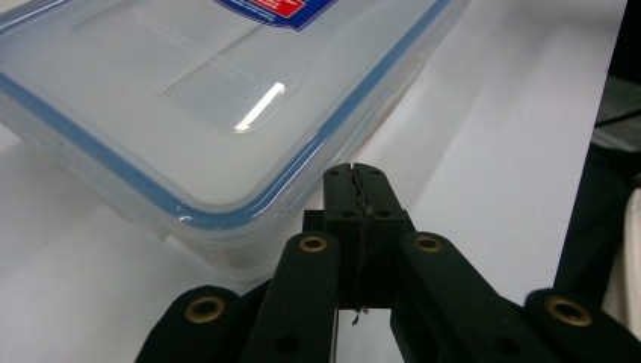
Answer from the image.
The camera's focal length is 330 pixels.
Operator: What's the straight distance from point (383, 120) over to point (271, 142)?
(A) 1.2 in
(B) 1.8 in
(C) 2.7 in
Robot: (C) 2.7 in
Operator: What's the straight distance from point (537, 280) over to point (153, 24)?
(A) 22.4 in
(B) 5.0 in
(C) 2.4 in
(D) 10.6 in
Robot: (D) 10.6 in
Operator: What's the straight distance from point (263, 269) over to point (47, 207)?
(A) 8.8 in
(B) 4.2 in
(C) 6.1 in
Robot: (B) 4.2 in
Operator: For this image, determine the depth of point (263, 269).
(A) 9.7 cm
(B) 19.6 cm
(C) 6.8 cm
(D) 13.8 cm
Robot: (D) 13.8 cm
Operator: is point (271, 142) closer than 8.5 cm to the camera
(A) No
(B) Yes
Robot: (A) No
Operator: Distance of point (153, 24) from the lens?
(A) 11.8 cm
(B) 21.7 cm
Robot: (B) 21.7 cm
